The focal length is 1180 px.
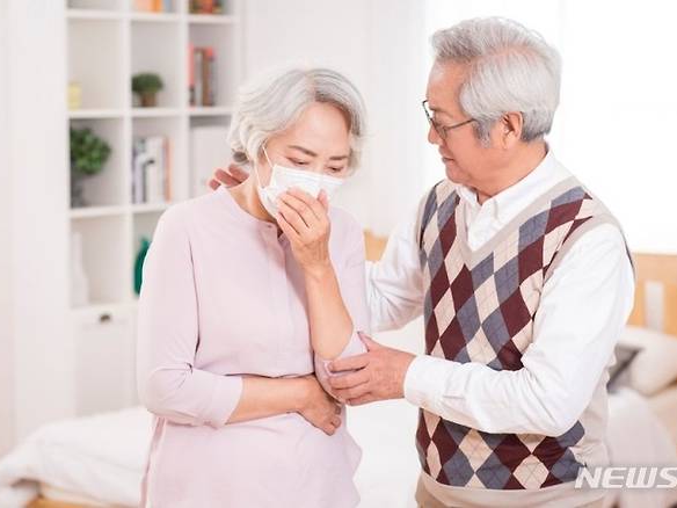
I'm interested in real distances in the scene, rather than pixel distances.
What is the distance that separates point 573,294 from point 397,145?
8.80 ft

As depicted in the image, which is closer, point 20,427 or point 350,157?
point 350,157

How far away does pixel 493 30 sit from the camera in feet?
6.27

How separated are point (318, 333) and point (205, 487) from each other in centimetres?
30

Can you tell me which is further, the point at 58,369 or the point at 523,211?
the point at 58,369

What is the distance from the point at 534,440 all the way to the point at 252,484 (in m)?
0.48

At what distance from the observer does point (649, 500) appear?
135 inches

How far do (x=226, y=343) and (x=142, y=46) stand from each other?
10.9 feet

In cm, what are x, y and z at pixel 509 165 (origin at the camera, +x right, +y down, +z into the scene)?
(29, -15, 198)

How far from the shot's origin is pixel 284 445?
6.21 ft

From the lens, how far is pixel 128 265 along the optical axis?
4655 millimetres

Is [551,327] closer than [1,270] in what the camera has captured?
Yes

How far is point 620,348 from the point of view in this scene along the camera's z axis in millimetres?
3782

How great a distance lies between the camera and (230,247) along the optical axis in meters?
1.88

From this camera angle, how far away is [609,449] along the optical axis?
339 centimetres

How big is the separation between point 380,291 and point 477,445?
41 cm

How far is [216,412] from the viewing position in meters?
1.82

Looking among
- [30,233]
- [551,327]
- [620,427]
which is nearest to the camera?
[551,327]

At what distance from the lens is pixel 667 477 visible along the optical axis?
140 inches

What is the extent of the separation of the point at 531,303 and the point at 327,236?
0.35 metres

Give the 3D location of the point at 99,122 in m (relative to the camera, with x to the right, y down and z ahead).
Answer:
(-0.95, -0.52, 4.70)

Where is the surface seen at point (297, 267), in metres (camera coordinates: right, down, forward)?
(-0.07, 0.02, 1.95)

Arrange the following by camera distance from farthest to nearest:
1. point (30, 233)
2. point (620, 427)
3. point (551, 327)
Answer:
point (30, 233) > point (620, 427) > point (551, 327)
